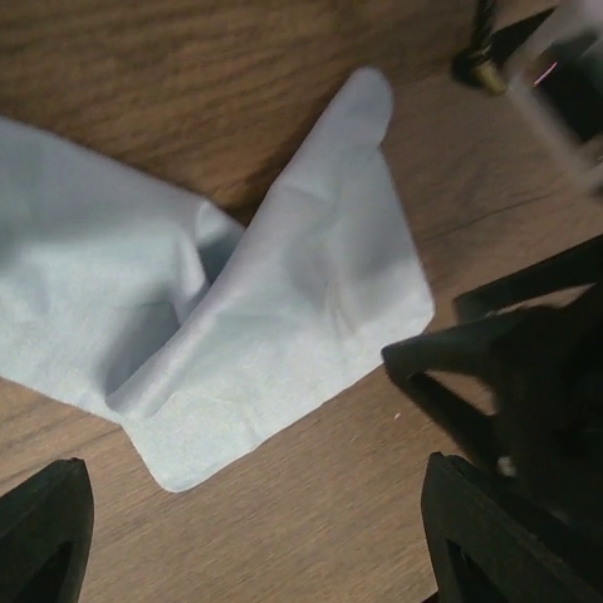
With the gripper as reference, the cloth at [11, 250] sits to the left.
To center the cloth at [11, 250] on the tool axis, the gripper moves 2.9 in to the left and 1.0 in up.
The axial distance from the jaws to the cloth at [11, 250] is 2.7 in.
